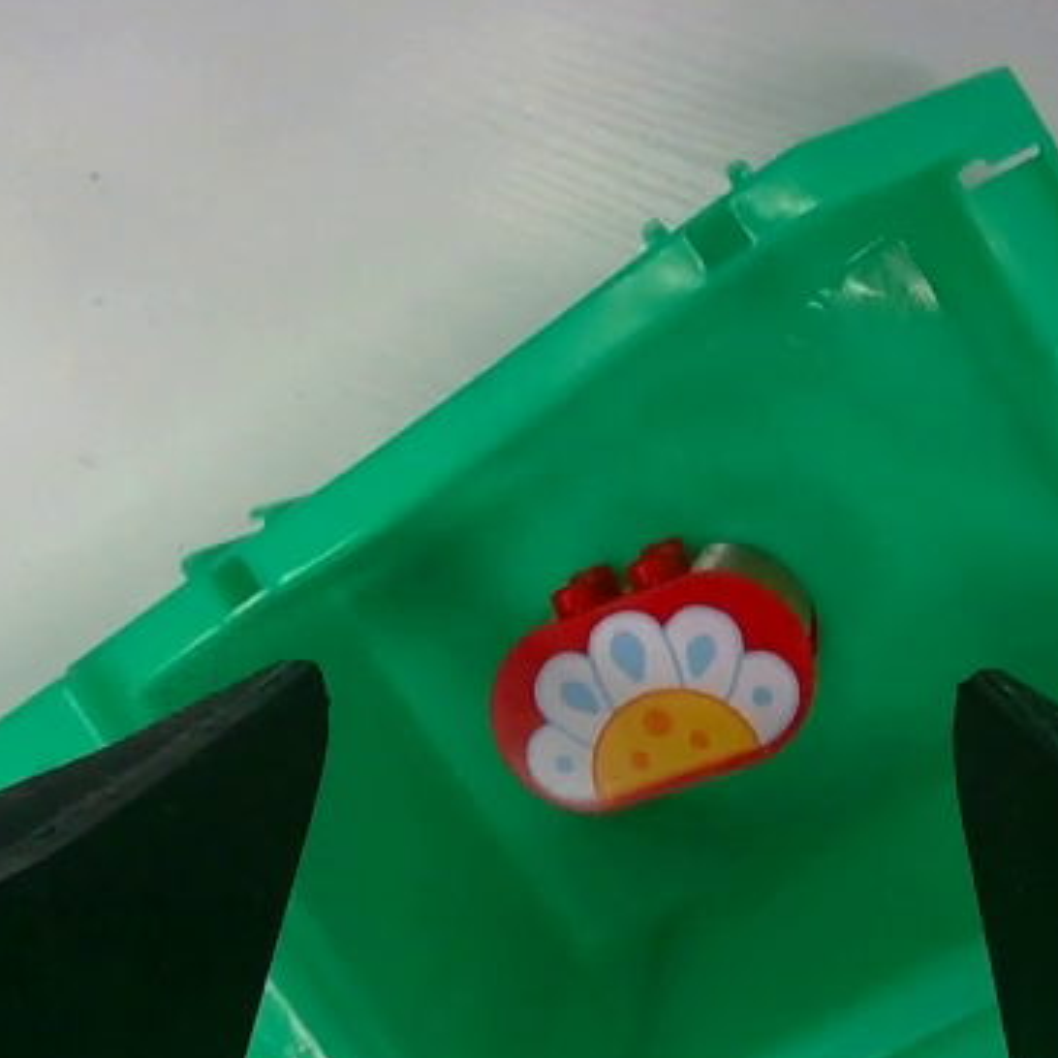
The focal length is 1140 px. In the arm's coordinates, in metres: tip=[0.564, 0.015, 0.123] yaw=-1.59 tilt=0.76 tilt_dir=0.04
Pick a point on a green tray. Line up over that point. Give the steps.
Green tray: at (699, 1010)
Spot straight below the gripper: (662, 617)
Error right in the image ≈ 0.007 m
Error up in the image ≈ -0.067 m
Image right, in the arm's axes = (cos(yaw), sin(yaw)) = (cos(-1.59), sin(-1.59)) = (-0.019, -1.000)
Image up, in the arm's axes = (-sin(yaw), cos(yaw)) = (1.000, -0.019)
Move = error right · image right + error up · image up = 0.007 · (-0.019, -1.000) + (-0.067) · (1.000, -0.019) = (-0.067, -0.006) m
New position = tip + move = (0.564, 0.015) + (-0.067, -0.006) = (0.497, 0.009) m
Distance to move = √((-0.067)² + (-0.006)²) = 0.067 m
Already lined up (within 0.02 m)? 0.067 ≥ 0.02, so no
